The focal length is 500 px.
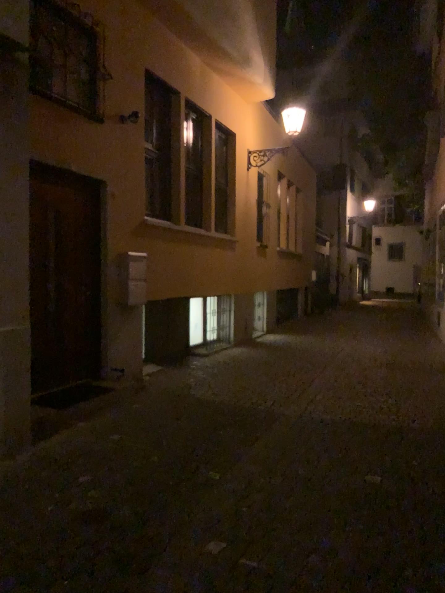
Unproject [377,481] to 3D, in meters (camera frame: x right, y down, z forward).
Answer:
(1.12, 1.38, 3.57)

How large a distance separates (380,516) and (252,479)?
933 millimetres

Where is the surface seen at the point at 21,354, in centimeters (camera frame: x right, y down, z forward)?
(-157, 50, 389)

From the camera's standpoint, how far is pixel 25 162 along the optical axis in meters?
3.91

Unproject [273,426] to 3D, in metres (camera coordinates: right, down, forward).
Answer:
(0.50, 1.32, 4.82)

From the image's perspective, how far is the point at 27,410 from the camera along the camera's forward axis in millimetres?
3984

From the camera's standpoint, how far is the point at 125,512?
122 inches

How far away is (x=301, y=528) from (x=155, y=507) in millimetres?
927

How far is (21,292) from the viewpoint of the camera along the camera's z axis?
394cm

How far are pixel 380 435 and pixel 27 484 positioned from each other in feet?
9.86

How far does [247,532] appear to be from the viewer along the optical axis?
290 cm

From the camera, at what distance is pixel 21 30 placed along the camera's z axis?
12.7ft

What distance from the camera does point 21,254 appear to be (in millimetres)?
3908

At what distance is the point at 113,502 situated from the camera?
3199mm

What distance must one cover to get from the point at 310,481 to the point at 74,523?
164cm

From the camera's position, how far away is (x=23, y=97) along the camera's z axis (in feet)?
12.2
